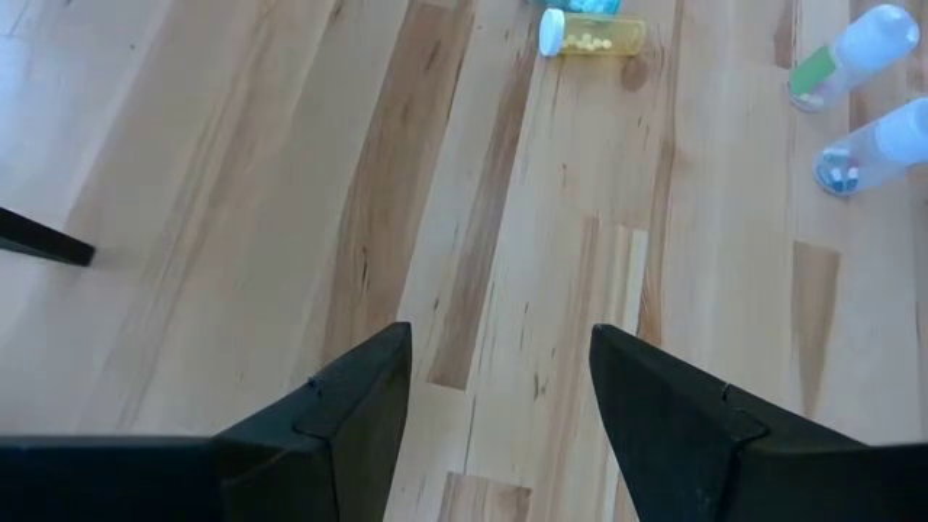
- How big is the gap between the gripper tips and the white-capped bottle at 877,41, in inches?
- 11.8 in.
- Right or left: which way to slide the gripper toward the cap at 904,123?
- Right.
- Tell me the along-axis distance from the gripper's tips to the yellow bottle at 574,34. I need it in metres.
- 0.232 m.
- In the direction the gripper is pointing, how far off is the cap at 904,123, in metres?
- 0.163 m.
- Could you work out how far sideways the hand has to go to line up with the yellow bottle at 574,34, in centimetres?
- Right: 5.7 cm.
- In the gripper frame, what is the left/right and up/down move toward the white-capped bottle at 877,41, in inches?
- Right: 8.5 in / up: 3.3 in.
